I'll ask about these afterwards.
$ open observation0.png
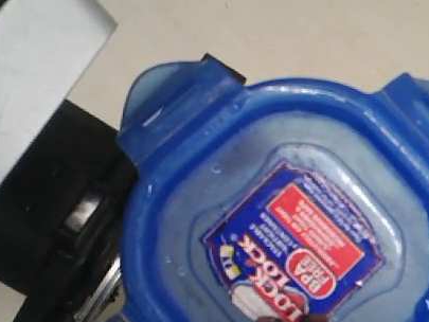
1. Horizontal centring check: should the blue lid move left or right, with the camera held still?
Left.
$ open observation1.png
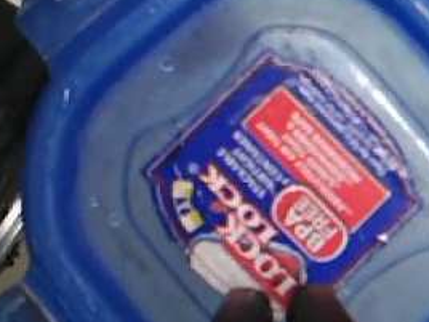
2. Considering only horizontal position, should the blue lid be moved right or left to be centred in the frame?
Left.
